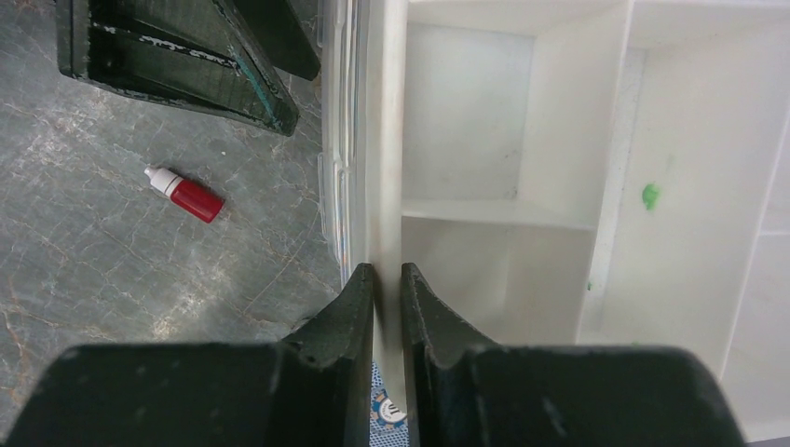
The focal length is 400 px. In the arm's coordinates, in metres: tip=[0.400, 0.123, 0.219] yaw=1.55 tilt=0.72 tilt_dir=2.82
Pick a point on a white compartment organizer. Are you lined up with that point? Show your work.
White compartment organizer: at (555, 130)
Going straight down, the gripper lands at: (330, 197)
Offset right in the image ≈ 0.114 m
Offset up in the image ≈ 0.052 m
Image right, in the arm's axes = (cos(yaw), sin(yaw)) = (cos(1.55), sin(1.55)) = (0.021, 1.000)
Image up, in the arm's axes = (-sin(yaw), cos(yaw)) = (-1.000, 0.021)
Move = offset right · image right + offset up · image up = 0.114 · (0.021, 1.000) + 0.052 · (-1.000, 0.021) = (-0.050, 0.115) m
Goal = tip + move = (0.400, 0.123) + (-0.050, 0.115) = (0.350, 0.238) m
Length of the move = √((-0.050)² + 0.115²) = 0.125 m
Lined up (within 0.02 m)? 0.125 ≥ 0.02, so no
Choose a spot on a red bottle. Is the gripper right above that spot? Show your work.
Red bottle: at (187, 195)
Going straight down, the gripper lands at: (330, 197)
Offset right in the image ≈ -0.108 m
Offset up in the image ≈ 0.007 m
Image right, in the arm's axes = (cos(yaw), sin(yaw)) = (cos(1.55), sin(1.55)) = (0.021, 1.000)
Image up, in the arm's axes = (-sin(yaw), cos(yaw)) = (-1.000, 0.021)
Move = offset right · image right + offset up · image up = -0.108 · (0.021, 1.000) + 0.007 · (-1.000, 0.021) = (-0.009, -0.108) m
Goal = tip + move = (0.400, 0.123) + (-0.009, -0.108) = (0.391, 0.015) m
Length of the move = √((-0.009)² + (-0.108)²) = 0.108 m
Lined up (within 0.02 m)? 0.108 ≥ 0.02, so no
